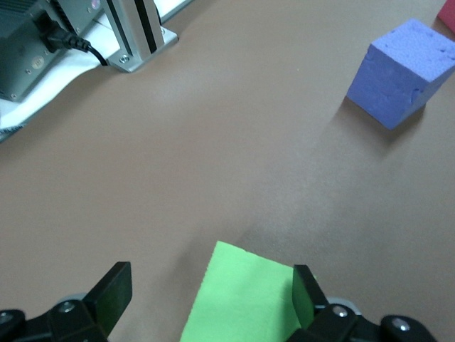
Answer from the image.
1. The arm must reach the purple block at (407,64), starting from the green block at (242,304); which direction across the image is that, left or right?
Right
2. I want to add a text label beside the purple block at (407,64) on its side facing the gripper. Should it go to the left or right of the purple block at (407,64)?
Left
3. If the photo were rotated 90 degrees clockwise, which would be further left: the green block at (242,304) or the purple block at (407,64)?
The green block
